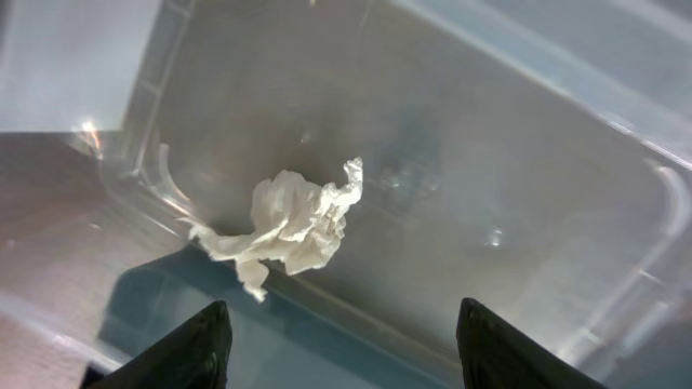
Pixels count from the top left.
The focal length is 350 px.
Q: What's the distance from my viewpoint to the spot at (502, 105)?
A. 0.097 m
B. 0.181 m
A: B. 0.181 m
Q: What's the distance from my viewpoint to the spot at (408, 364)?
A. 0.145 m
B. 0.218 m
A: B. 0.218 m
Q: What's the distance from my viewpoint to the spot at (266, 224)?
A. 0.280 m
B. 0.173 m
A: B. 0.173 m
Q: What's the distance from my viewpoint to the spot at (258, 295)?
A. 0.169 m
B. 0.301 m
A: A. 0.169 m
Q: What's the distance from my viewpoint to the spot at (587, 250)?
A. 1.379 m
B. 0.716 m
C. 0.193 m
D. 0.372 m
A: C. 0.193 m
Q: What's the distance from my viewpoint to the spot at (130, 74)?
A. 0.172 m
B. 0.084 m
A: A. 0.172 m
